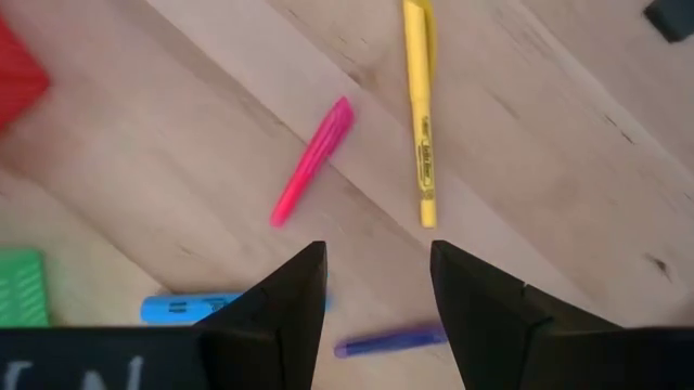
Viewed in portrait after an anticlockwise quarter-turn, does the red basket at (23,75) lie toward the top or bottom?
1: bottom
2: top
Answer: 1
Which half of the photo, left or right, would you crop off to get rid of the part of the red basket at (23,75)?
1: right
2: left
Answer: 2
